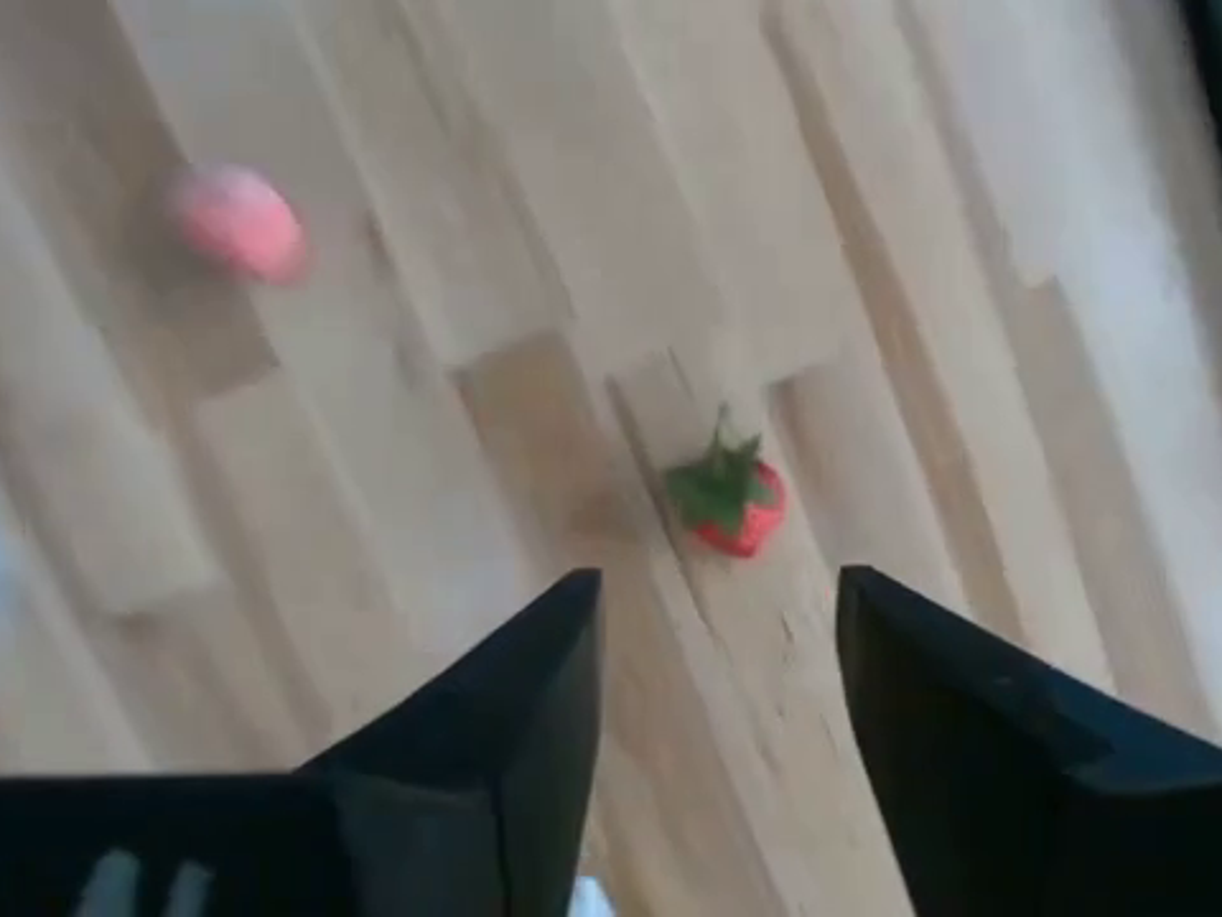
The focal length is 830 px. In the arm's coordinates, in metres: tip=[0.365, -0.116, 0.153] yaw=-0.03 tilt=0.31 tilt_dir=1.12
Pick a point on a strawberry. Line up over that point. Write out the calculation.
Strawberry: pixel (731, 500)
Where the gripper would land: (617, 482)
Gap right in the image ~ 0.032 m
Gap up in the image ~ -0.003 m
Image right, in the arm's axes = (cos(yaw), sin(yaw)) = (cos(-0.03), sin(-0.03)) = (1.000, -0.030)
Image up, in the arm's axes = (-sin(yaw), cos(yaw)) = (0.030, 1.000)
Move = gap right * image right + gap up * image up = 0.032 * (1.000, -0.030) + (-0.003) * (0.030, 1.000) = (0.032, -0.004) m
Goal = tip + move = (0.365, -0.116) + (0.032, -0.004) = (0.397, -0.120) m
Length of the move = sqrt(0.032**2 + (-0.004)**2) = 0.032 m
Lined up before moving (within 0.02 m)? 0.032 >= 0.02, so no
